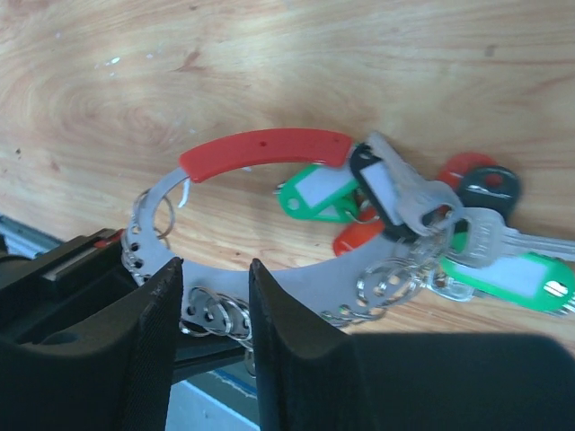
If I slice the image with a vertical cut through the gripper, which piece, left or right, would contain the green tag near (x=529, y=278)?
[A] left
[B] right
B
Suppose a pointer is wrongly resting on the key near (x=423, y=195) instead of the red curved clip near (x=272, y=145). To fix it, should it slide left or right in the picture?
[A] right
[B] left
B
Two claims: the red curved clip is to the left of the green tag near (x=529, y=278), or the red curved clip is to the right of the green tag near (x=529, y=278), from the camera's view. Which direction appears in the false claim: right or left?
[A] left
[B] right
B
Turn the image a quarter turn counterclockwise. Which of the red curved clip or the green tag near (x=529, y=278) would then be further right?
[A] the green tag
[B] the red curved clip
A
